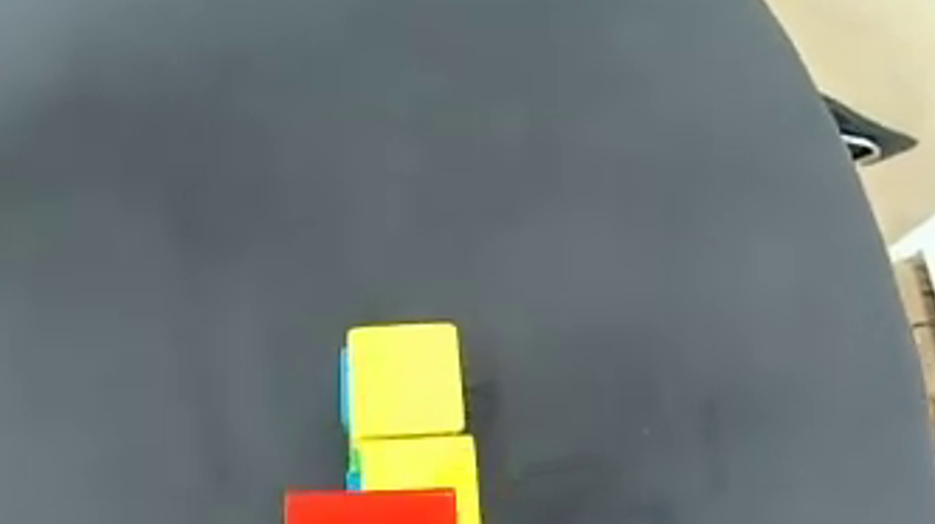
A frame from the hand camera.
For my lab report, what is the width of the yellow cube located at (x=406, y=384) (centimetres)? 3.0
